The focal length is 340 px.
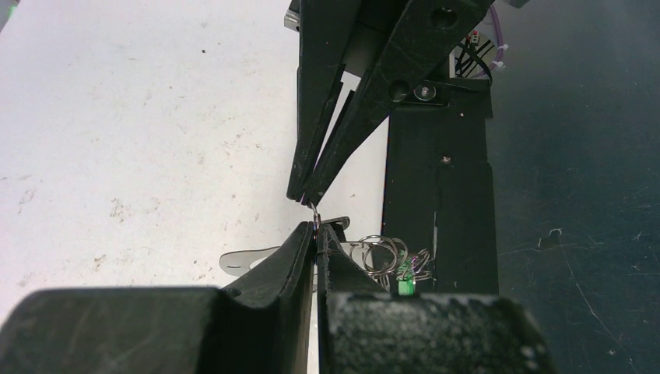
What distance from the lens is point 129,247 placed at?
1.406ft

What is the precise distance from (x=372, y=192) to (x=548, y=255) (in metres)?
0.21

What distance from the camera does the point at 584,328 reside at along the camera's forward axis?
13.82 inches

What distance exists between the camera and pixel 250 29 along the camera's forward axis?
55.2cm

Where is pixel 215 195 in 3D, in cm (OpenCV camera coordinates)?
(-14.8, 0.5, 44.5)

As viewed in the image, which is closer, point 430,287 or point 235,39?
point 430,287

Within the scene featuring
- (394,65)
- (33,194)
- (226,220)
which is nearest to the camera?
(394,65)

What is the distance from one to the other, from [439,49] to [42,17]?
31.47 inches

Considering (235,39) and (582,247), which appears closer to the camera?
(582,247)

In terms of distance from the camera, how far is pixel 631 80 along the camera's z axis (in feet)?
1.50

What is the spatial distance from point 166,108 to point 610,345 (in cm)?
62.9

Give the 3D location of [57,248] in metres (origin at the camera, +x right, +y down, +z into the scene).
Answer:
(-0.355, 0.075, 0.437)

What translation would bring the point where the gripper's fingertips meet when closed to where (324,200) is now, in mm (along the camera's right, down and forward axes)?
(1, -5, 280)

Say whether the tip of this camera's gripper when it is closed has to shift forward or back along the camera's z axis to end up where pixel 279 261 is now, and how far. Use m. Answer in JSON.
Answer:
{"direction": "back", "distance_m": 0.052}

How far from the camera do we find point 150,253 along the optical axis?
1.388ft

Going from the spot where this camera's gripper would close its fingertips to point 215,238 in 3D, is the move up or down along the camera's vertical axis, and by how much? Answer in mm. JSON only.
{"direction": "down", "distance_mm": 43}

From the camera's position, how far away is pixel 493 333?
0.03 metres

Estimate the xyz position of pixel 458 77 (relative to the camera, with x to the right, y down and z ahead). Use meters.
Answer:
(0.186, -0.163, 0.480)

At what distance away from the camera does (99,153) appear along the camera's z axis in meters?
0.49

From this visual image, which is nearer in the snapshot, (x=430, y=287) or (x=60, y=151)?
(x=430, y=287)

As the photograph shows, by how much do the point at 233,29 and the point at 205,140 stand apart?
213 millimetres

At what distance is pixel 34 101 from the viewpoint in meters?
0.54

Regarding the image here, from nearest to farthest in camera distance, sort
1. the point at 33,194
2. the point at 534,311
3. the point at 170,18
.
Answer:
the point at 534,311 < the point at 33,194 < the point at 170,18

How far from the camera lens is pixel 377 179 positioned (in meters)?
0.43

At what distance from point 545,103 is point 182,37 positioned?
56.8 cm

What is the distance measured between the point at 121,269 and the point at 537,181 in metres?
0.53

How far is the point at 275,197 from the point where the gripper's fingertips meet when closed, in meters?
0.29
